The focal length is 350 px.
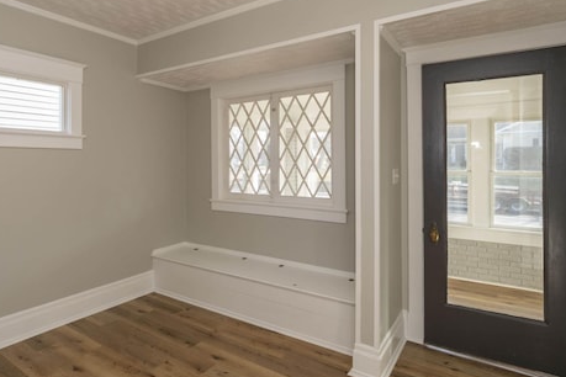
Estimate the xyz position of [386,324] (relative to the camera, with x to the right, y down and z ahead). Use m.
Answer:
(0.69, 0.93, 2.59)

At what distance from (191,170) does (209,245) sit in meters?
0.90

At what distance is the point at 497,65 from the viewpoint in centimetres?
258

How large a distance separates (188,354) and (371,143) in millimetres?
1976

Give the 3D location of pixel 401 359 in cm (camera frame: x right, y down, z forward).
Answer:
(82, 121, 273)

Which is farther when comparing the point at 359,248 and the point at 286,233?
the point at 286,233

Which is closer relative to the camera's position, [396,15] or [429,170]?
[396,15]

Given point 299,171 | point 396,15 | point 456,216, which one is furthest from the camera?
point 299,171

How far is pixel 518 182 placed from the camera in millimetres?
2671

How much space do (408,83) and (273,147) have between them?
137 cm

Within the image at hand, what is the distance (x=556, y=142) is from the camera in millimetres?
2491

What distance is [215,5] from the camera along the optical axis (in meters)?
2.61

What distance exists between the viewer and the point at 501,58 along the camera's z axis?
2564 mm

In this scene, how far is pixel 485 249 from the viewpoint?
2.82 metres

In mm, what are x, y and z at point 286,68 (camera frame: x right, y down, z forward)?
(20, -1120, 3208)

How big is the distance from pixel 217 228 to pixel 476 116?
2.64 metres

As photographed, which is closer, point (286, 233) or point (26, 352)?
point (26, 352)

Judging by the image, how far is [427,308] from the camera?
2.92m

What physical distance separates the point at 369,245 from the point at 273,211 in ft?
4.48

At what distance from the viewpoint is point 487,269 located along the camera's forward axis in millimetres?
2804

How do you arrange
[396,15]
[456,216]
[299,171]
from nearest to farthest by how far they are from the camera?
[396,15], [456,216], [299,171]

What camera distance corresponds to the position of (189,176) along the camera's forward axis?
4086 mm

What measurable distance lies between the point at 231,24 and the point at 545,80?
222 cm
